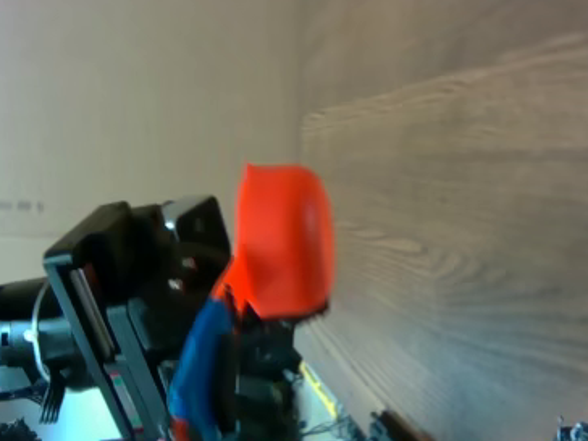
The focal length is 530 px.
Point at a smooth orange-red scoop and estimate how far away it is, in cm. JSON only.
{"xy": [278, 277], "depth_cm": 19.6}
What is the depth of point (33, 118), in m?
0.80
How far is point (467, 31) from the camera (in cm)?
45.1
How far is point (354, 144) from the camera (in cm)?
69.9
